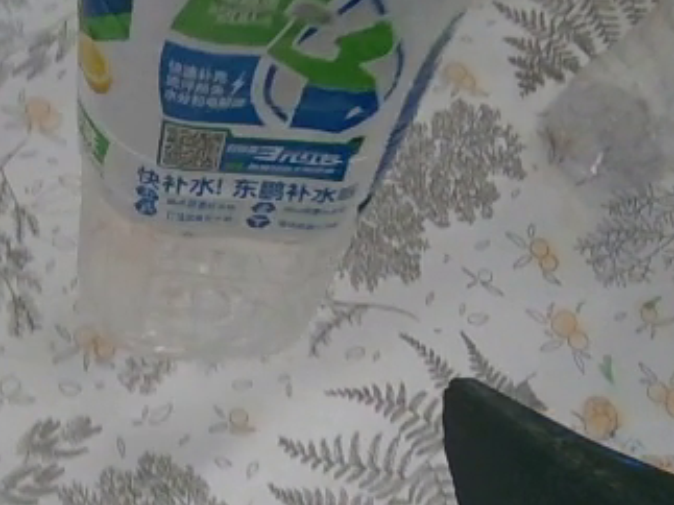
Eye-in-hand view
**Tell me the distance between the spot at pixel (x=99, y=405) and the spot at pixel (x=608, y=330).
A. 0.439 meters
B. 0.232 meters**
B.

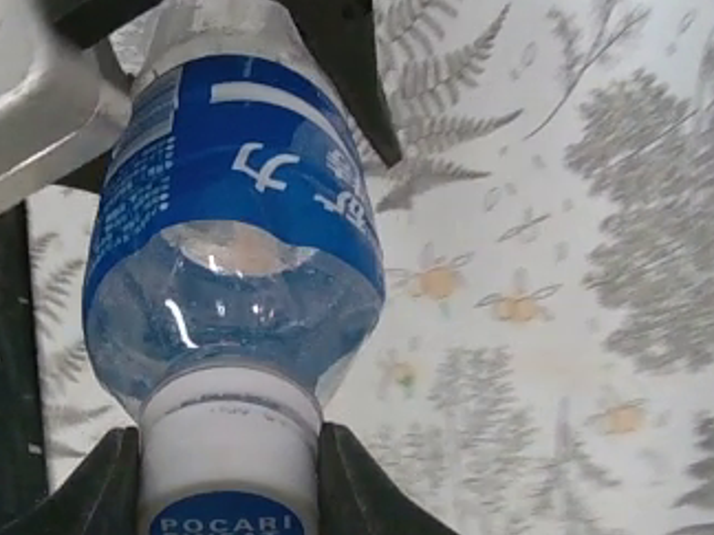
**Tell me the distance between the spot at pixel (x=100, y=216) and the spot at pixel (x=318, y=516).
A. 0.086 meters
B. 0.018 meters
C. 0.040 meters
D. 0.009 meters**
A.

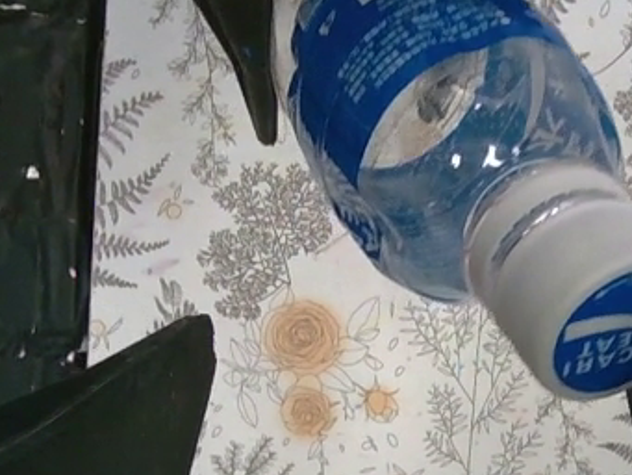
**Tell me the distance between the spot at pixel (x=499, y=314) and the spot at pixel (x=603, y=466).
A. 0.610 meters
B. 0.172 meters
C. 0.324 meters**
C.

